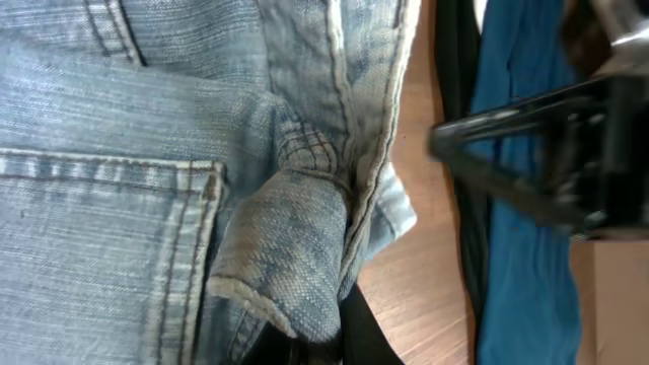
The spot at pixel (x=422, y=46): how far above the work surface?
0.000 meters
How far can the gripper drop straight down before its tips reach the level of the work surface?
0.143 meters
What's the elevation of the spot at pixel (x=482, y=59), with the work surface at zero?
0.028 meters
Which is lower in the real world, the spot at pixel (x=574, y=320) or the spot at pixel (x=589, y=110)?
The spot at pixel (x=574, y=320)
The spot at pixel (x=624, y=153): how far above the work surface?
0.184 meters
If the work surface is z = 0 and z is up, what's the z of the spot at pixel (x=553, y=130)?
0.160 meters
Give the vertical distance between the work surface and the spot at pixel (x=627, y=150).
0.185 meters
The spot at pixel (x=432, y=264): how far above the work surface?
0.000 meters
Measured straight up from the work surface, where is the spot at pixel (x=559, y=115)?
0.162 meters
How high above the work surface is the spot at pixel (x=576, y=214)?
0.171 meters
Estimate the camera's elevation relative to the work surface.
0.223 meters
